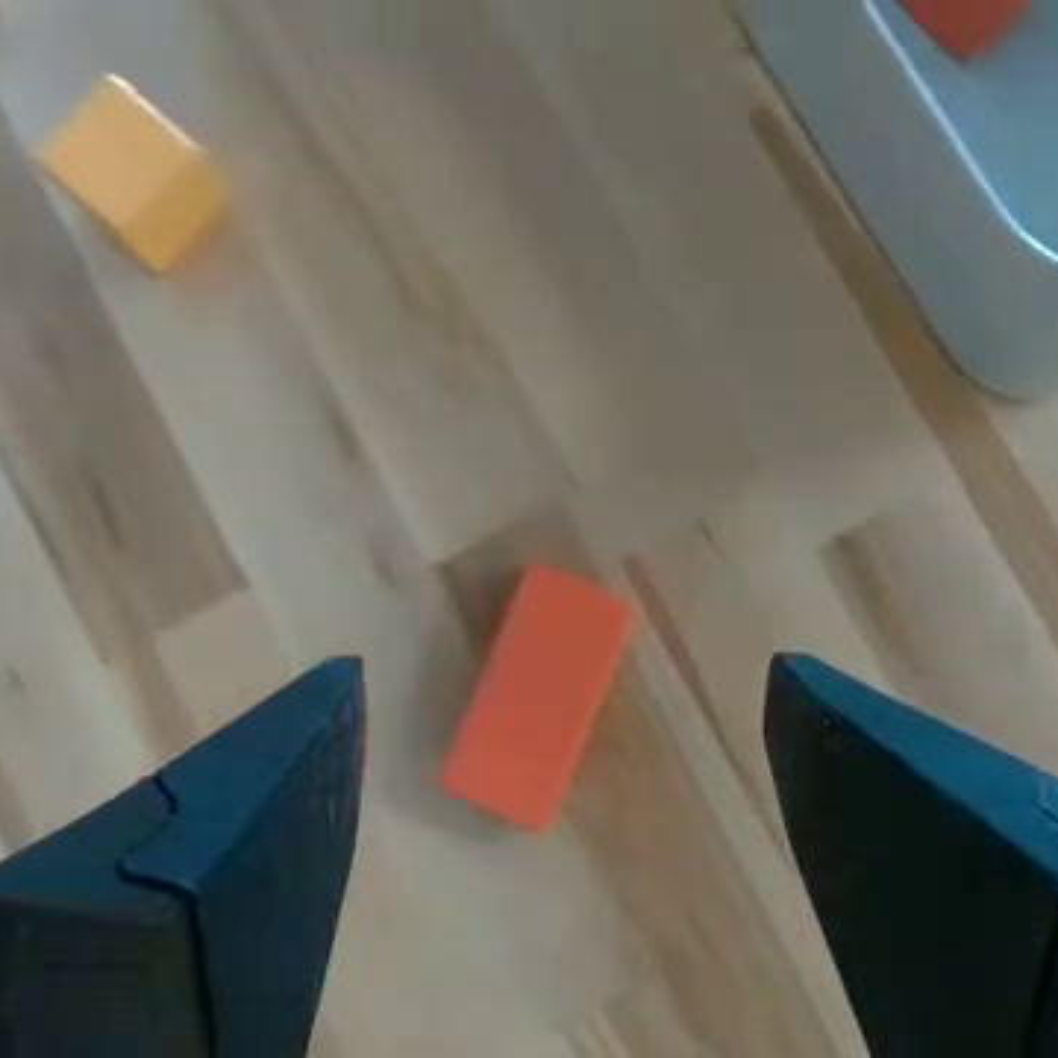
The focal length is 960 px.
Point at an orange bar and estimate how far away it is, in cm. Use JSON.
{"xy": [536, 697], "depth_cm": 23.4}
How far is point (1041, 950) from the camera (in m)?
0.06
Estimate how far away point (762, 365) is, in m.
0.26
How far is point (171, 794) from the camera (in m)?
0.07
